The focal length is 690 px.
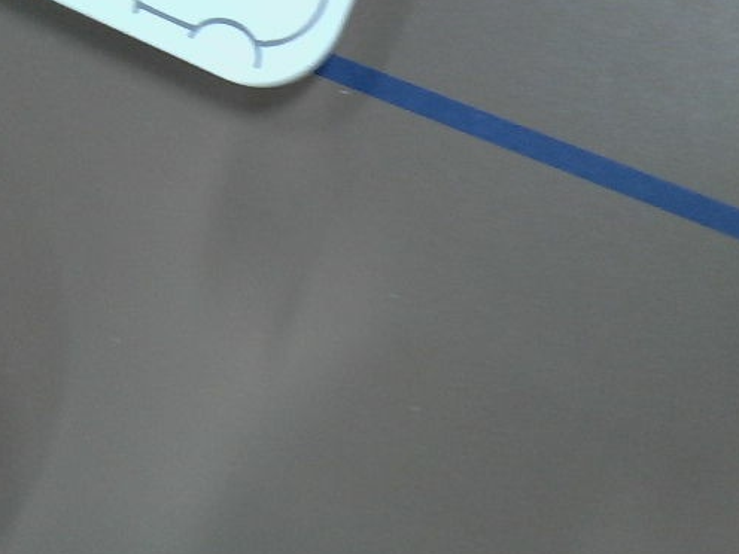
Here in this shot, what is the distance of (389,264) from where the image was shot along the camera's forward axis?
0.263m

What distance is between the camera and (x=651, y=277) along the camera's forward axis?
0.251 m

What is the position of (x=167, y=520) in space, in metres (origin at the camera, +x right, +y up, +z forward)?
(-0.080, -0.097, 0.271)

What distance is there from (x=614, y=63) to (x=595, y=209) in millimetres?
54

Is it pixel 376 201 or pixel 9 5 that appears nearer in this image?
pixel 376 201

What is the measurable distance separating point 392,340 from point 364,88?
0.098m

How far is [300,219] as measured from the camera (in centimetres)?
26.8

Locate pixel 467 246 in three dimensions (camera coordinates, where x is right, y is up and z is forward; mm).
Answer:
(36, 11, 259)

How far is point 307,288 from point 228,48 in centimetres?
10.0

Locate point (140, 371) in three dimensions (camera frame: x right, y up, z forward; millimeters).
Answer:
(-92, -38, 275)

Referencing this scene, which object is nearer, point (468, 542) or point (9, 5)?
point (468, 542)

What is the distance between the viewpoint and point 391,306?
262mm

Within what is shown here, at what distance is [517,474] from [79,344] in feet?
0.592

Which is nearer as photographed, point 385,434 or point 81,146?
point 385,434

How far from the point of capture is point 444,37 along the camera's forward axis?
263 millimetres

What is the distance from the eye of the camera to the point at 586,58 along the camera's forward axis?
25.6 centimetres

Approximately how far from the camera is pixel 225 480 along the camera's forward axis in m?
0.269

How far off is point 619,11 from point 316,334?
16.4cm

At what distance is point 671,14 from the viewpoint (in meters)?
0.253

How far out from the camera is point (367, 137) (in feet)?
0.871

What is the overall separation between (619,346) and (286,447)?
5.09 inches
